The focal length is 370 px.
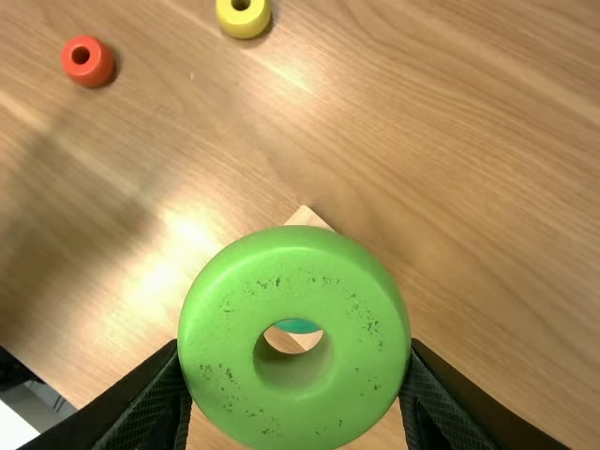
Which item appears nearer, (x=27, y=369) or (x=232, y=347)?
(x=232, y=347)

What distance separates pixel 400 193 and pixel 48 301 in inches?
12.75

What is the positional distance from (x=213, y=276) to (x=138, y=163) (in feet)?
0.937

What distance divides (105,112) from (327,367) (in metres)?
0.338

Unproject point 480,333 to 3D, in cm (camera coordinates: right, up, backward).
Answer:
(15.2, -8.7, -29.5)

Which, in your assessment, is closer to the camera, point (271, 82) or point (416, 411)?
point (416, 411)

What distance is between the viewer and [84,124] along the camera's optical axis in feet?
1.095

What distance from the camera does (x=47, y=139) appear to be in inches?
13.20

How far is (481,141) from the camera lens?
1.010 feet

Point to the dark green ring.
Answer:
(298, 325)

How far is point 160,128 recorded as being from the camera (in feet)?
1.078

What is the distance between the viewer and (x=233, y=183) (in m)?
0.319

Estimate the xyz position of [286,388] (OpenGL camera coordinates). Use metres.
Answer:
(-0.002, -0.038, -0.085)

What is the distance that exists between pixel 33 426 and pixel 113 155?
0.253 meters

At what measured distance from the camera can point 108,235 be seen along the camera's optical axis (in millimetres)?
323

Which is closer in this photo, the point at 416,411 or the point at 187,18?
the point at 416,411

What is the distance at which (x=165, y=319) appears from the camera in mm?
312

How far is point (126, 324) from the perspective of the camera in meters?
0.314
